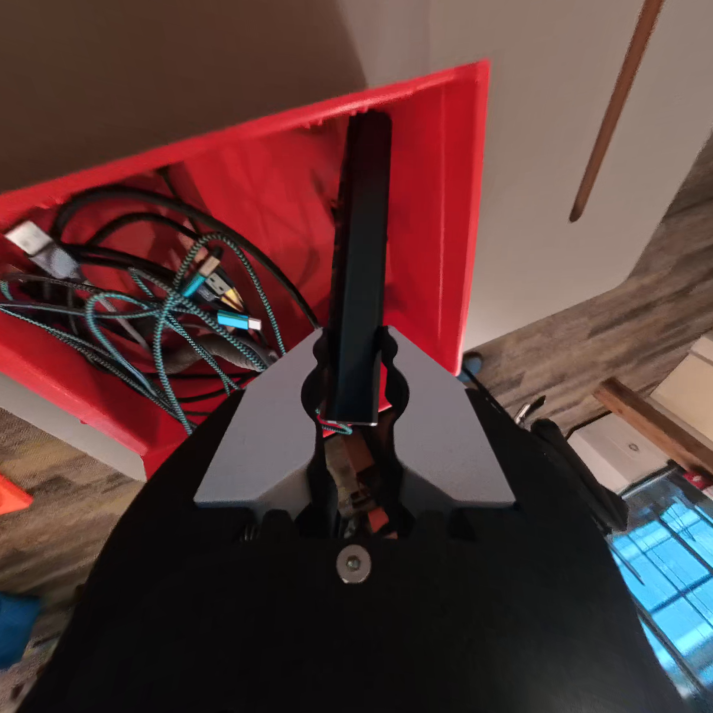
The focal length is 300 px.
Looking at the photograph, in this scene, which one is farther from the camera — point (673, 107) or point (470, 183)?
point (673, 107)

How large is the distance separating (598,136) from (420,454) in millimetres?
386

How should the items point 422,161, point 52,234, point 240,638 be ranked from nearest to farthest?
point 240,638 → point 52,234 → point 422,161

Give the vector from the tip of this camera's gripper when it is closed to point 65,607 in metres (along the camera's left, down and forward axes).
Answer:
(1.919, 1.666, 1.817)

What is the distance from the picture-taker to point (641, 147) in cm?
31.5

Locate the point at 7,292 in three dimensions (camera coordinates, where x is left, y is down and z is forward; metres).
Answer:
(0.204, -0.038, 0.175)

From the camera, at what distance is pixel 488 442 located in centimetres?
7.7

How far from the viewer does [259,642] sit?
0.04m

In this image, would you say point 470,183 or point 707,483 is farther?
point 707,483

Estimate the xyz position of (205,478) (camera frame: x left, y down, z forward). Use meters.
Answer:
(0.034, 0.028, 0.068)

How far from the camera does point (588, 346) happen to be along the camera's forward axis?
229.1cm

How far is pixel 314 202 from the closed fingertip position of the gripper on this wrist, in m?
0.14

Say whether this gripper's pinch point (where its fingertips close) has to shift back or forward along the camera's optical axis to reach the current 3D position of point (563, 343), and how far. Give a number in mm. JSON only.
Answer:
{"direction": "forward", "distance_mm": 1944}

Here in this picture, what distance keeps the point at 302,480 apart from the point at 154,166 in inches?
4.82

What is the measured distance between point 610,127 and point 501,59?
0.15 meters

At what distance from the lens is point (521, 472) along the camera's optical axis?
0.07 metres

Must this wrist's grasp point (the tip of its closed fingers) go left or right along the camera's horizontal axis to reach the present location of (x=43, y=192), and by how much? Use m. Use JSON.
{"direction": "left", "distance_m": 0.107}

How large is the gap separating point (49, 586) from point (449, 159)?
280.9cm

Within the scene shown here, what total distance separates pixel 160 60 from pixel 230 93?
1.37 inches

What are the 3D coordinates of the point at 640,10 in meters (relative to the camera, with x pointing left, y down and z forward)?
(-0.218, -0.266, 0.230)

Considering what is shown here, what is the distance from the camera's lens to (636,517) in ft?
12.20

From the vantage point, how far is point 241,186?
207 mm

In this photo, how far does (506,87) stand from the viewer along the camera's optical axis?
0.756 feet

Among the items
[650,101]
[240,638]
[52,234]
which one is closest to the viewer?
[240,638]

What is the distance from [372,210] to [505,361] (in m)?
2.07

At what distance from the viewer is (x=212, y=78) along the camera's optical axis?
17.1 cm

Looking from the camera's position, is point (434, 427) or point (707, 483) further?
point (707, 483)
